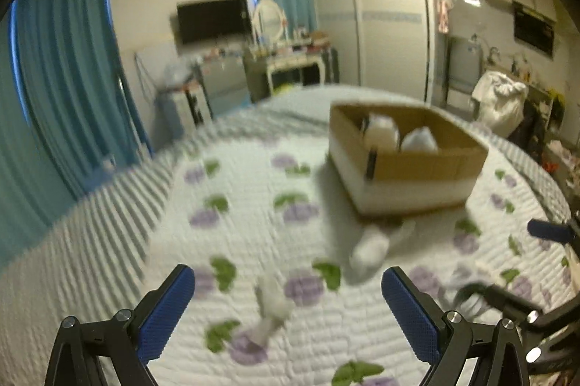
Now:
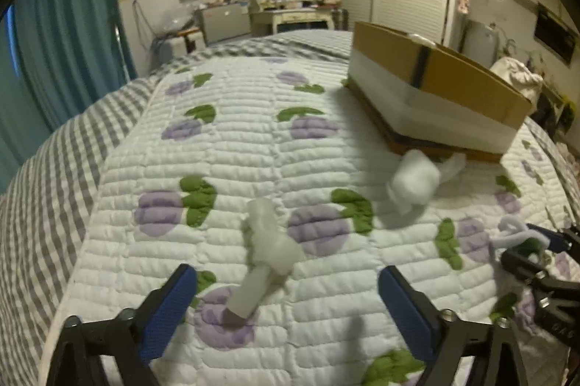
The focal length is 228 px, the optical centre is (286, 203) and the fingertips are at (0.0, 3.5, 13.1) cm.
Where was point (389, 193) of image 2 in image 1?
[350, 262]
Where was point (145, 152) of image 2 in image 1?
[179, 237]
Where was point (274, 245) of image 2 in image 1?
[276, 301]
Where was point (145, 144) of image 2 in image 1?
[178, 229]
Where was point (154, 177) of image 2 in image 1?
[190, 256]
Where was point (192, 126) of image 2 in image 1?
[211, 213]
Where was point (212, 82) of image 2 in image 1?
[221, 170]
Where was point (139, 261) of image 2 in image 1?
[189, 315]
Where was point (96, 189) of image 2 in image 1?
[144, 265]
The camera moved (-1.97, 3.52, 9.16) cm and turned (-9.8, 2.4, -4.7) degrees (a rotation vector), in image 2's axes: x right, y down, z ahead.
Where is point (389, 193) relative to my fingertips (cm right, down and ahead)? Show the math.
In image 1: (350, 262)
Lens distortion: small
Corrected for the turn = (350, 262) rotated by (9.8, -2.4, 4.7) degrees = (335, 226)
Shift in x = 335 - 389 = -54 px
Pixels from centre = 335 - 286 = 49 px
Depth = (focal length × move right - pixels from centre × move ahead) / shift = (228 × (-1.97) - 49 × 9.16) / (-54) = (-449.16 - 448.84) / (-54) = -898 / (-54) = 16.6 cm
Right of the camera ≈ 8.1 cm
Down from the camera ≈ -0.8 cm
Offset = (right, down, depth) - fingertips = (8.1, -0.8, 16.6) - (0.0, 3.5, 13.1) = (8.1, -4.3, 3.5) cm
If I closed now, would that point be between the fingertips? no
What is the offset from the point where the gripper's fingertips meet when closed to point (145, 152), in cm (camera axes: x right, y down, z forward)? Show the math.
In image 1: (179, 237)
Lens distortion: too large to triangulate
Depth ≈ 19.1 cm
Right of the camera ≈ -14.0 cm
Down from the camera ≈ -5.1 cm
Offset = (right, down, depth) - fingertips = (-14.0, -5.1, 19.1) - (0.0, 3.5, 13.1) = (-14.0, -8.6, 6.0) cm
If I closed now, would that point be between the fingertips? no
